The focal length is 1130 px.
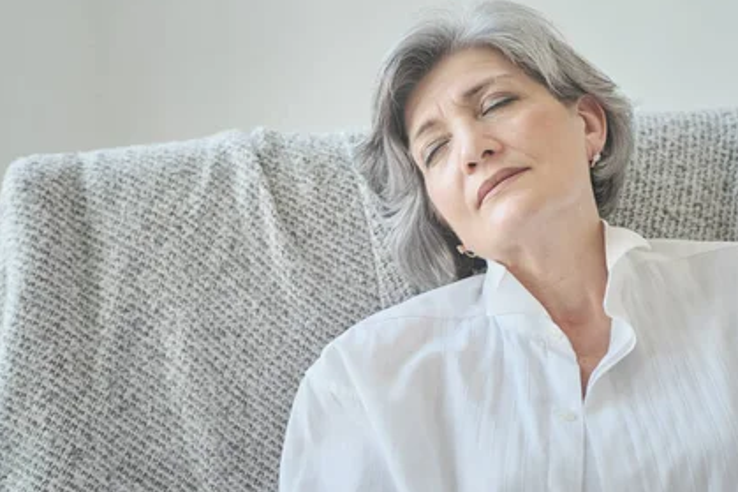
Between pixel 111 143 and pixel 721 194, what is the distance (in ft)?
7.91

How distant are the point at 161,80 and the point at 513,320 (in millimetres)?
2294

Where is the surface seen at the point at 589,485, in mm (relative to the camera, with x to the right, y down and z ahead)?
(245, 267, 1263)

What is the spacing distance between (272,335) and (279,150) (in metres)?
0.28

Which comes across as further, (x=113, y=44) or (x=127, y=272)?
(x=113, y=44)

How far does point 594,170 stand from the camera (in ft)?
4.92

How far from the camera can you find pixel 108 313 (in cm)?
143

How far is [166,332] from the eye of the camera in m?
1.44

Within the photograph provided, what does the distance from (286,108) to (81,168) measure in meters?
1.73

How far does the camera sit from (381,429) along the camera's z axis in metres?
1.28

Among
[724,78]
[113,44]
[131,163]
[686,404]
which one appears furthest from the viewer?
[113,44]

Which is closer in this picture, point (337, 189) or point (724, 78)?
point (337, 189)

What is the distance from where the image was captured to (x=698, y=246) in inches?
56.6

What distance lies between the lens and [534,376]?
1321 mm

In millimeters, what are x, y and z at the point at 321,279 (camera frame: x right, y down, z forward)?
(-62, 44, 1486)

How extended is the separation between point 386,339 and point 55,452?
411 mm

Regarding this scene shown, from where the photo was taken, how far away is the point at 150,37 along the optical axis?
133 inches

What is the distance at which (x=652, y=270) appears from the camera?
140 centimetres

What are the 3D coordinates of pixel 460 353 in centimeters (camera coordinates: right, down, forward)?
(11, 13, 135)

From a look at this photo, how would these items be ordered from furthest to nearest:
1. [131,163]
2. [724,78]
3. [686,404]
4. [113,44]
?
1. [113,44]
2. [724,78]
3. [131,163]
4. [686,404]

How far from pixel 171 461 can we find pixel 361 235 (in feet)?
1.26

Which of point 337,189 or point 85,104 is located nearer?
point 337,189

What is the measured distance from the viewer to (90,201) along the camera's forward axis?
4.89ft
